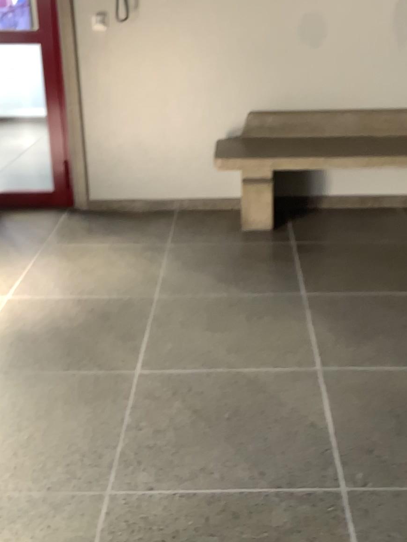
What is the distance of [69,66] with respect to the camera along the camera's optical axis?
443 centimetres

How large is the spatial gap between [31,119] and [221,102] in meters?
1.25

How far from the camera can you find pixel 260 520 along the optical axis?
214 cm

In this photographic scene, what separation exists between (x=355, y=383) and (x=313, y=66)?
7.51 ft

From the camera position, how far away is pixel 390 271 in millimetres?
3708

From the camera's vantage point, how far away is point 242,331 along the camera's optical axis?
3170mm

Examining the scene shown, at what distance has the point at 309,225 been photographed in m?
4.36

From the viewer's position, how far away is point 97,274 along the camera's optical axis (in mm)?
3753

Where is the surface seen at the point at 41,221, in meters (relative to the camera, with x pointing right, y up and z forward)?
(-0.96, 0.29, 4.53)

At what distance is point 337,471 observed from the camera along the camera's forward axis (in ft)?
7.59

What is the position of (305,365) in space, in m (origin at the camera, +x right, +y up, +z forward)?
(0.39, -0.36, 2.89)

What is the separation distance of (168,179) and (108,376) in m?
2.07

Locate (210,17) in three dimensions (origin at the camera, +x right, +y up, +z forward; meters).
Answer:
(0.04, 1.47, 4.31)

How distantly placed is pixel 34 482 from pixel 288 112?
2.85 meters

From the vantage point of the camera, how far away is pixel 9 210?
4703 millimetres

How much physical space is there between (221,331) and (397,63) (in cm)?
216

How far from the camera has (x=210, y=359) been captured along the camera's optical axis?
297 centimetres
